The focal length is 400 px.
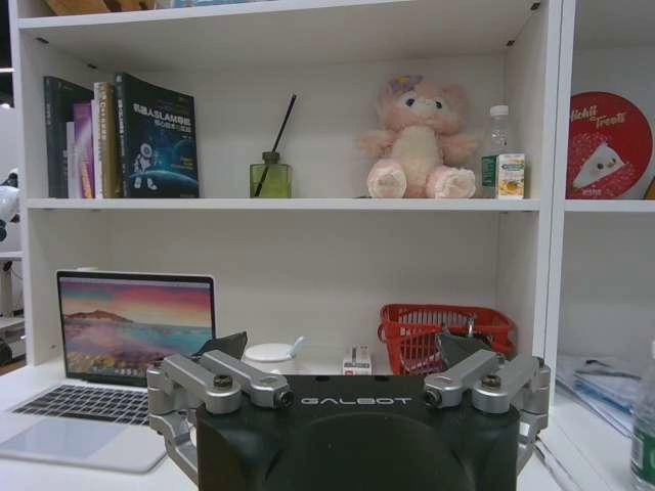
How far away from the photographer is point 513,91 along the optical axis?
0.795 m

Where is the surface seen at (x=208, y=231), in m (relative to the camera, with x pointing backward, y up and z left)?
(-0.999, 0.042, 0.286)

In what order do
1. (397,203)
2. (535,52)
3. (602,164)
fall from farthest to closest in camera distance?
1. (602,164)
2. (535,52)
3. (397,203)

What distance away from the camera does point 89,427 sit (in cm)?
57.0

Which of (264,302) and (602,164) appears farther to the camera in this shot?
(264,302)

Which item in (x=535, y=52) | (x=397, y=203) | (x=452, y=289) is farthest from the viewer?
(x=452, y=289)

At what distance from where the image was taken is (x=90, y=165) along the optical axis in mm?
845

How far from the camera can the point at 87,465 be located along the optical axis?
0.487 metres

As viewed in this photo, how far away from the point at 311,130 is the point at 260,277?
37.4 centimetres

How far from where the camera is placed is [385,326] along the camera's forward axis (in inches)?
30.70

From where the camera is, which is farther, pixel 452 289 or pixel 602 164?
pixel 452 289

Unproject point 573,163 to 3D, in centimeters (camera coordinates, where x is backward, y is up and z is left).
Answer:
(-78.5, 16.9, -49.5)

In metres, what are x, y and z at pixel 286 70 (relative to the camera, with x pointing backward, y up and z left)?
(-0.931, 0.417, 0.086)

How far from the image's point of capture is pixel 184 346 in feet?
2.238

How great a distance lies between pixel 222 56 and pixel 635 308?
1058 millimetres

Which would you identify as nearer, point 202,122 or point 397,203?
point 397,203

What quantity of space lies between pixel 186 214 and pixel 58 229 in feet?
0.909

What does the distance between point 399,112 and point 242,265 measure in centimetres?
51.1

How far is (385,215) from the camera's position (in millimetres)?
672

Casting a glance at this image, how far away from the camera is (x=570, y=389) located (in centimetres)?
70.5

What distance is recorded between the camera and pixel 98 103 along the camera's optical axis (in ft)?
2.639

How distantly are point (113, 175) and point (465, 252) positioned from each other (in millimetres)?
773

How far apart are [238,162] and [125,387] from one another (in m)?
0.547
